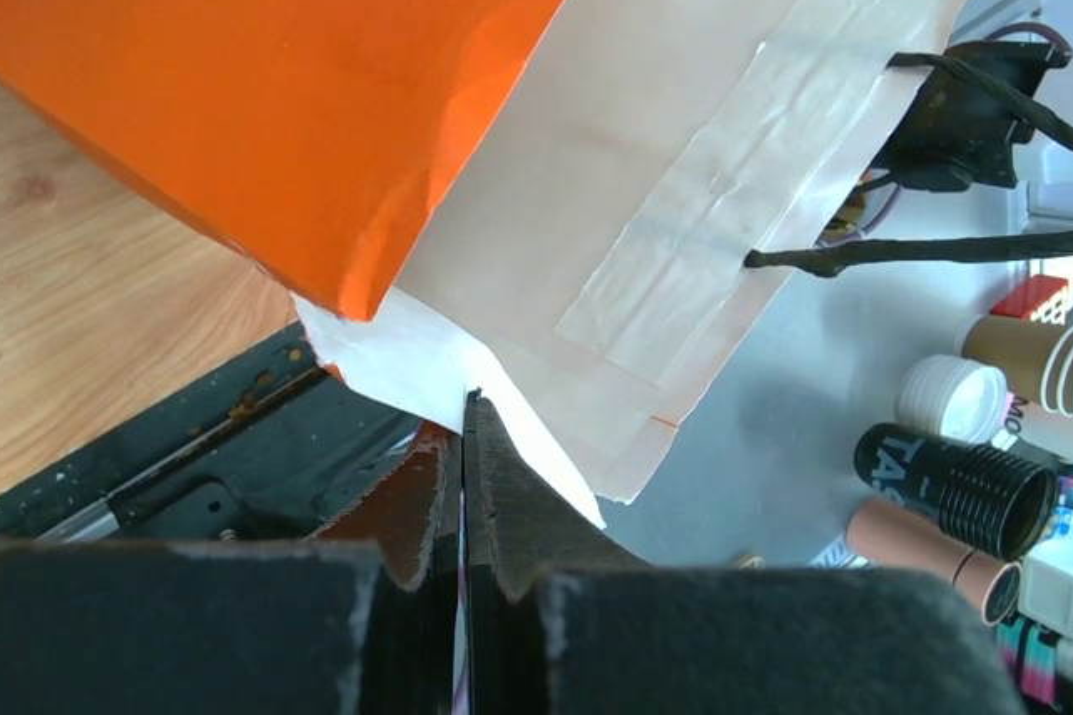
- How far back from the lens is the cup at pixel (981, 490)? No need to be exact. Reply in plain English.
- The depth of the cup at pixel (981, 490) is 24 inches.
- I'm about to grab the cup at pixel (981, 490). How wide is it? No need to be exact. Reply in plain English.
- Edge to edge, the cup at pixel (981, 490) spans 3 inches.
